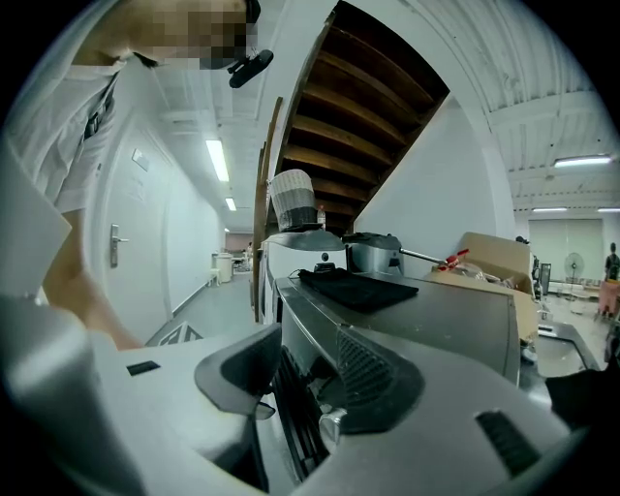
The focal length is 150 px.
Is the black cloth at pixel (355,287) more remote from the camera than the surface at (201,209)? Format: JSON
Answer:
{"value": false}
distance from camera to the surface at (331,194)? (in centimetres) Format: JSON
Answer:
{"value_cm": 163.4}
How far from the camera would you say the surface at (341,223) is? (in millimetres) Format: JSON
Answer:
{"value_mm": 2180}
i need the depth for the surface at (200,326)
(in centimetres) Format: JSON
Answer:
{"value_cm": 147.0}
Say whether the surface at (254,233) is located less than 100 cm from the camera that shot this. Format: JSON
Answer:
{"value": false}
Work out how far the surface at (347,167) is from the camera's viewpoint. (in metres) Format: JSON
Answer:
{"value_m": 1.406}
